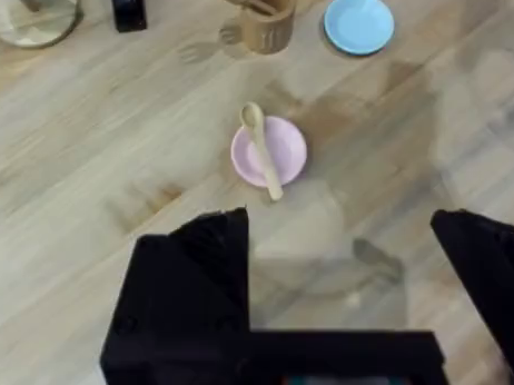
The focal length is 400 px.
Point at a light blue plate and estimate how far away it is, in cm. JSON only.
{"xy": [361, 25], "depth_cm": 47.1}
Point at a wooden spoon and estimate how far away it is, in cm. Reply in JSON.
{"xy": [264, 161], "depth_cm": 41.5}
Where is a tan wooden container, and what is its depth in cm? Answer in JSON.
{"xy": [266, 26], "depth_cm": 41.9}
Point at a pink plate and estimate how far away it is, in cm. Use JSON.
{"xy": [288, 151], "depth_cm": 43.2}
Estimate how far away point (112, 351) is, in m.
0.116
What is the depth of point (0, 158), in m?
0.431
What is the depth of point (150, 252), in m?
0.151
